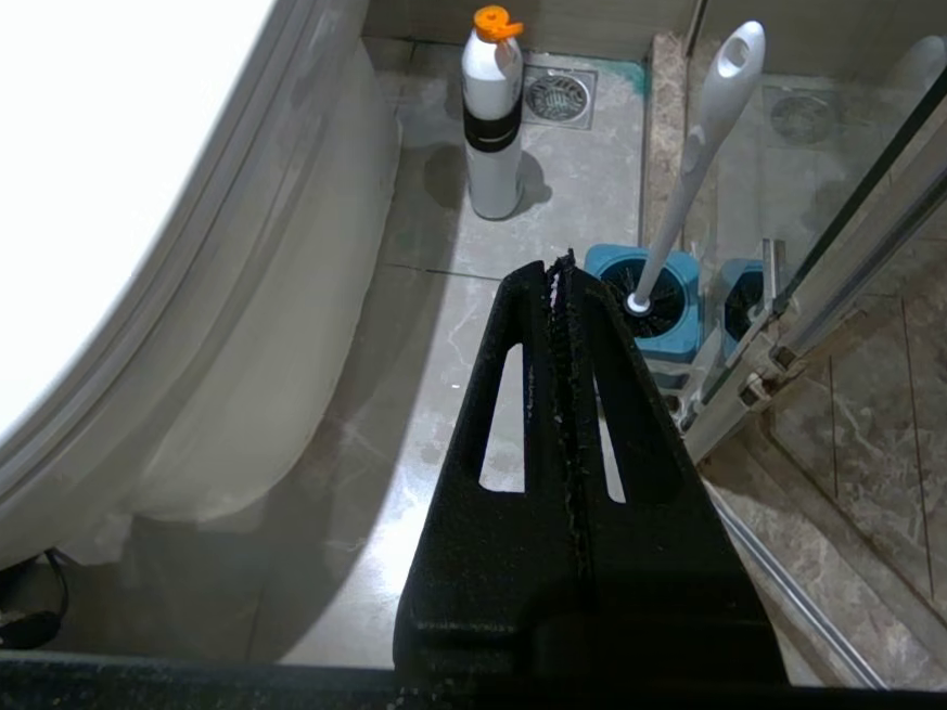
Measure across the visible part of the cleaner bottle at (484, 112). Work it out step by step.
Physical size ~ 5.6 cm
Endpoints: (463, 112), (521, 112)
Size in the image = 521 - 463 = 58 px
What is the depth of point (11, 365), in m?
0.298
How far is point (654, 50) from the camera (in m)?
0.865
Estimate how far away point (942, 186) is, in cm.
25.4
